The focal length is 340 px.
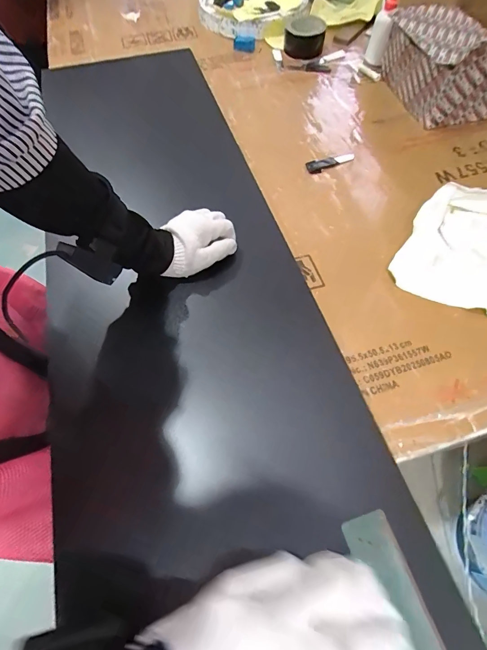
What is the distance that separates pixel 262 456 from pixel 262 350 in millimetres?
144

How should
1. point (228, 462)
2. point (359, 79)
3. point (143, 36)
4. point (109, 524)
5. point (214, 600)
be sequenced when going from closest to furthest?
point (214, 600) → point (109, 524) → point (228, 462) → point (359, 79) → point (143, 36)

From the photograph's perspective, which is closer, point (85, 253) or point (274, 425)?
point (85, 253)

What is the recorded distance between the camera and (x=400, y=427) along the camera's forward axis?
1.295ft

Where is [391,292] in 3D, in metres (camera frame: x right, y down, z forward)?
(0.213, -0.046, 0.495)

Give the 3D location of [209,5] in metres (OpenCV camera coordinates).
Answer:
(-0.078, -0.734, 0.793)

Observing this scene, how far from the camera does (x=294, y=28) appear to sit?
70.8 cm

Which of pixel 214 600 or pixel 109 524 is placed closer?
pixel 214 600

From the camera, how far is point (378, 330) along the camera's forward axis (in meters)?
0.50

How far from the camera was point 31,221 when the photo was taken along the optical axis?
360 millimetres

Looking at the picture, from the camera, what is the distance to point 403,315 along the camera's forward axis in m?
0.49

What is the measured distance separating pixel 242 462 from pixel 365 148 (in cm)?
59.7

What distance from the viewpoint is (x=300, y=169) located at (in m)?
0.61

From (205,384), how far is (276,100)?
0.59m

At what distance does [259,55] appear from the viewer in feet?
2.47

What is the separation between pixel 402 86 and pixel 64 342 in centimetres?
71.0

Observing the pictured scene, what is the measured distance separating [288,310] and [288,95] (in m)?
0.50

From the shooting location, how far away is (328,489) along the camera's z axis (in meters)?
0.41

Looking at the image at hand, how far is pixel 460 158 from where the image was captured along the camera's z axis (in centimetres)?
59.3

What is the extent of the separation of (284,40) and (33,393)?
2.719ft

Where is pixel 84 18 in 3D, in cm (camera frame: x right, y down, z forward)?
(-39.1, -75.5, 84.9)

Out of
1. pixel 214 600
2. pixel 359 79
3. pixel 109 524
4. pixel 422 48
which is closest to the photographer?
pixel 214 600

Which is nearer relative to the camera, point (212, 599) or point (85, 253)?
point (212, 599)
